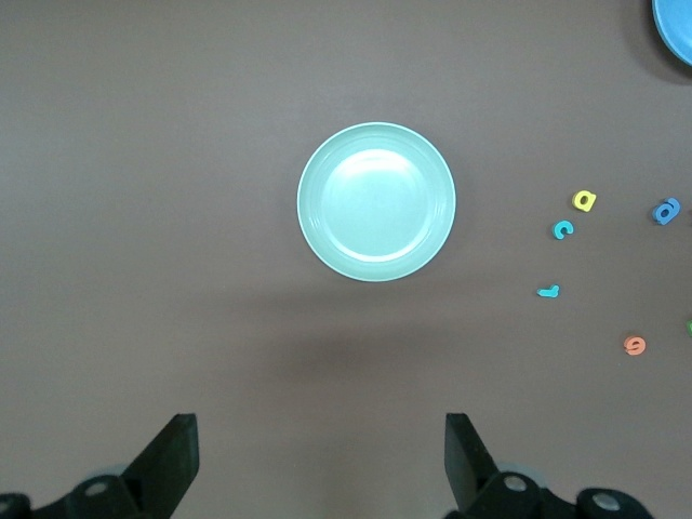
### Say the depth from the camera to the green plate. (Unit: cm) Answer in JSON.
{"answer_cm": 53.8}

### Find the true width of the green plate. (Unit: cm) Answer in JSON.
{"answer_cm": 19.6}

